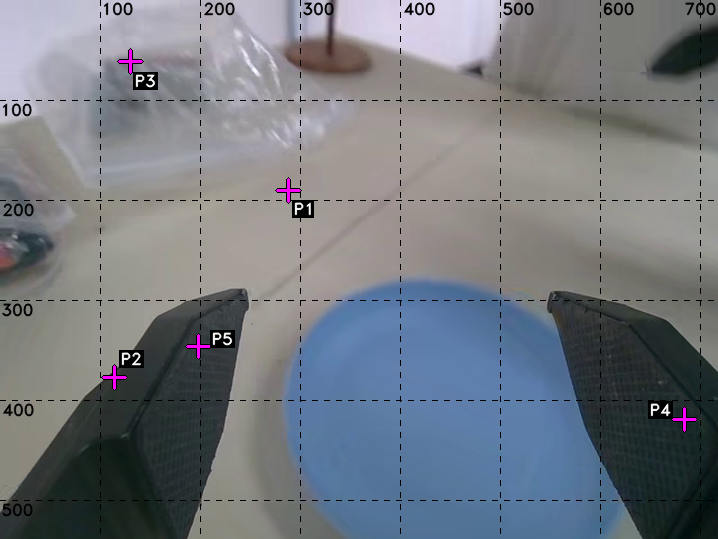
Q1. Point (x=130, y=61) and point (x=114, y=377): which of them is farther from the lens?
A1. point (x=130, y=61)

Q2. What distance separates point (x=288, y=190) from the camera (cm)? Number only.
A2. 43.3

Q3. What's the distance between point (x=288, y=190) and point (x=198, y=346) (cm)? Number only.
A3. 37.3

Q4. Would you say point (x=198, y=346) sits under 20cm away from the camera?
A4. Yes

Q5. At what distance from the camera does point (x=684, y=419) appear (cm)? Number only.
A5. 6.2

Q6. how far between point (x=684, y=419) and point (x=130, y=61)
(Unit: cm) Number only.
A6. 57.2

